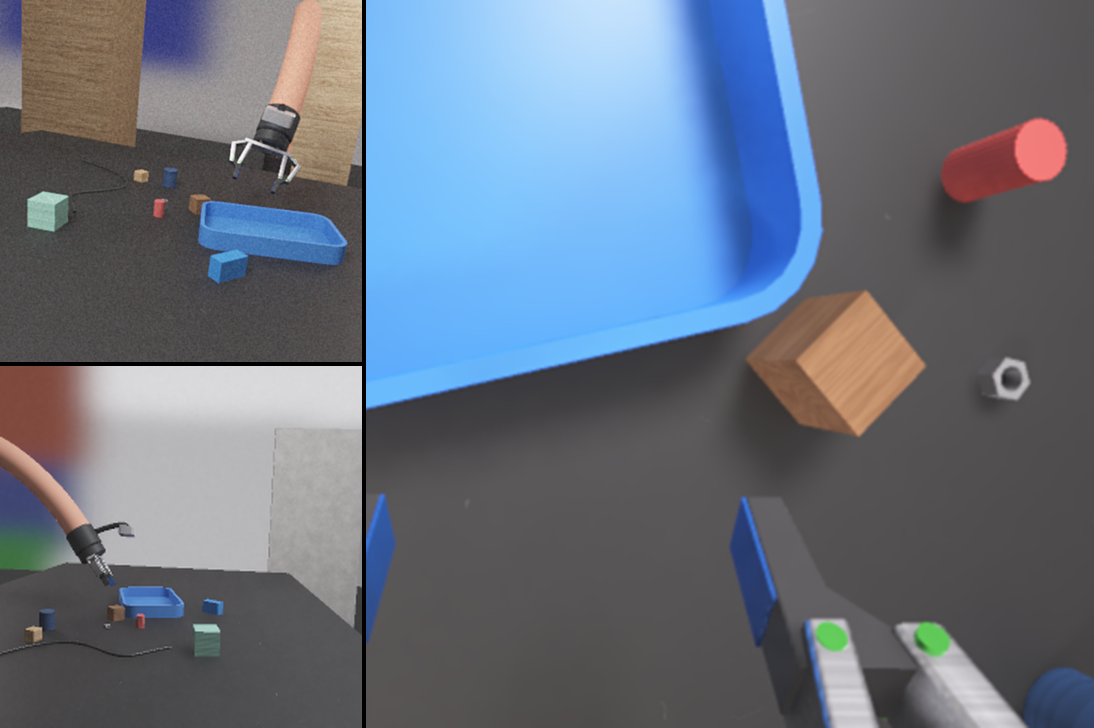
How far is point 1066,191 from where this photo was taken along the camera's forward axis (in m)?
0.26

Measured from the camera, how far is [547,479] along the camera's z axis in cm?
17.8

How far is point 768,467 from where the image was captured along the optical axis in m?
0.21

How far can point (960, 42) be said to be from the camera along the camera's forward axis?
24.0 centimetres

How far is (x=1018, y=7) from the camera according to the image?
0.25m

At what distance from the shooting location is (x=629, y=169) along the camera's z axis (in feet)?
0.61

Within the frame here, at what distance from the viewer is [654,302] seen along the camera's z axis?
0.621 ft

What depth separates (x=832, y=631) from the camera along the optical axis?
0.331 ft

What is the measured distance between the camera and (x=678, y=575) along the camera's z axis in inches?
7.81
